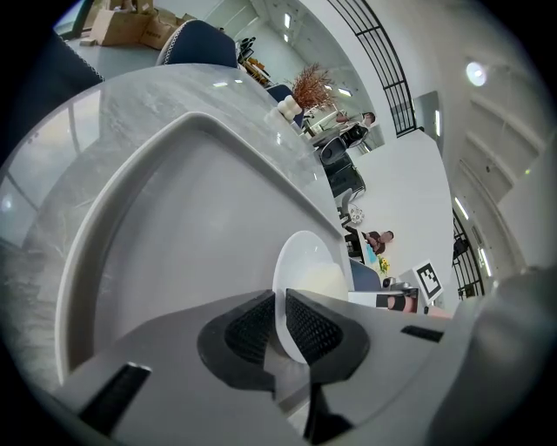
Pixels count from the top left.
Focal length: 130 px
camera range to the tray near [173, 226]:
7.4 cm
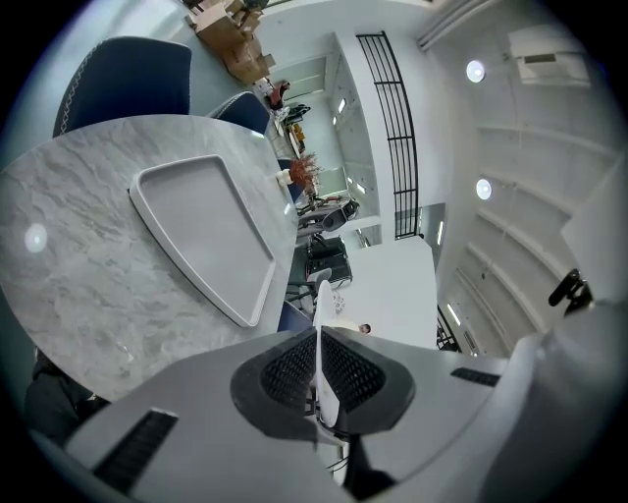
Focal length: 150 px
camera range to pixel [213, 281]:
27.2 cm
